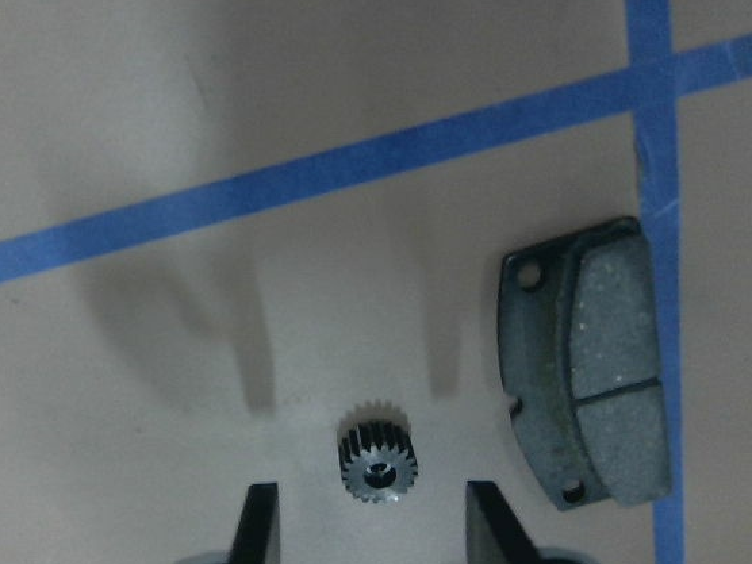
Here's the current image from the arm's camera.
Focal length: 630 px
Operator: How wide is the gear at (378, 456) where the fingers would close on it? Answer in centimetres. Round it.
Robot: 2 centimetres
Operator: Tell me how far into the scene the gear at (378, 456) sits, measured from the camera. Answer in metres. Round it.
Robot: 0.17 metres
